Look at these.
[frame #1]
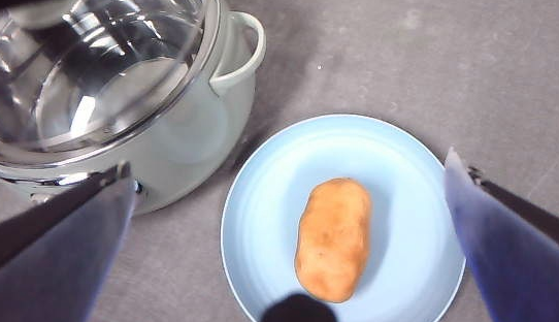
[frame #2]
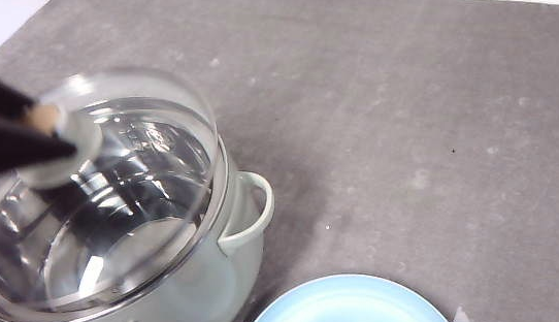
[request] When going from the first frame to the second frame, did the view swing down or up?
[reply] Up
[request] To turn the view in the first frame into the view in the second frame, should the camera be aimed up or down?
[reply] Up
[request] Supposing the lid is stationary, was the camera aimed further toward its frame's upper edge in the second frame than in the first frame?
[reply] Yes
